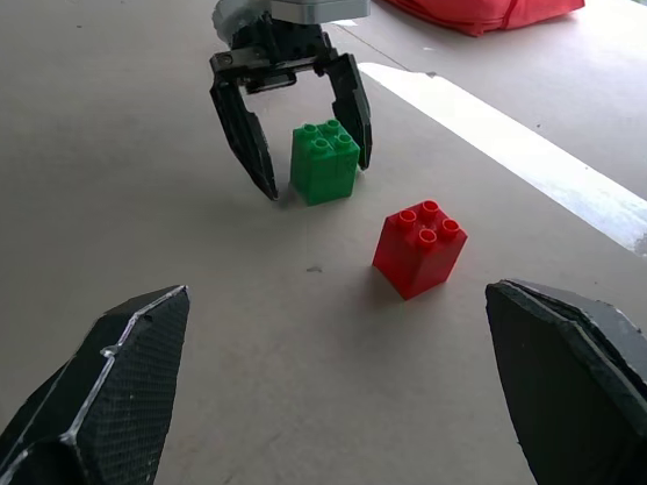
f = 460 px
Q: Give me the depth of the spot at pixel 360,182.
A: About 0.306 m.
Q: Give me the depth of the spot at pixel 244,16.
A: About 0.259 m.
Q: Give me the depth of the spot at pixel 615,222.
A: About 0.306 m.
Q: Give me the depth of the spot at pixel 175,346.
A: About 0.091 m.
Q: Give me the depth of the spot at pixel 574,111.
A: About 0.400 m.
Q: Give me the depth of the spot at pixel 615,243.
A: About 0.291 m.
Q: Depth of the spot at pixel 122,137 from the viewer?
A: About 0.310 m.
